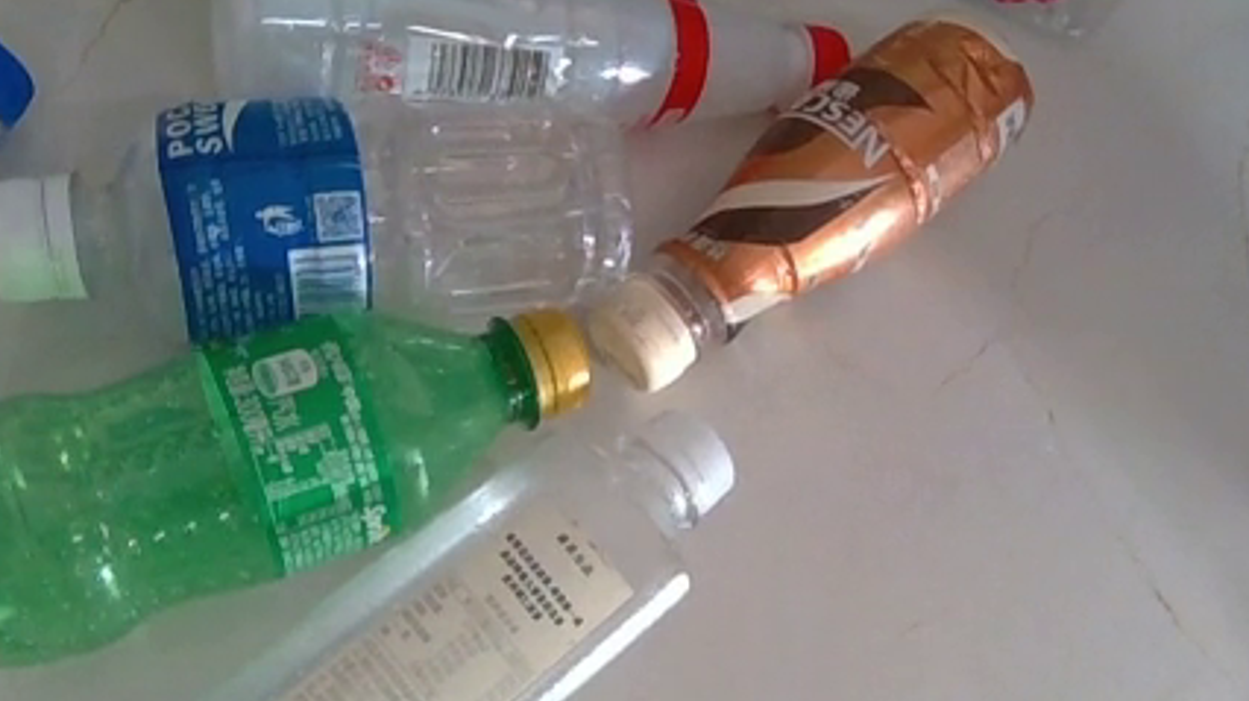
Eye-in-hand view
Prompt: Seen from the camera, does reaching the copper-wrapped bottle @ column 839, row 197 from its right put the hand between the green bottle @ column 180, row 470 and the copper-wrapped bottle @ column 839, row 197?
Options: no | yes
Response: no

Prompt: To shift a zoomed-in viewing window from the copper-wrapped bottle @ column 839, row 197 over to the green bottle @ column 180, row 470, would the window move left or right?
Options: left | right
Response: left

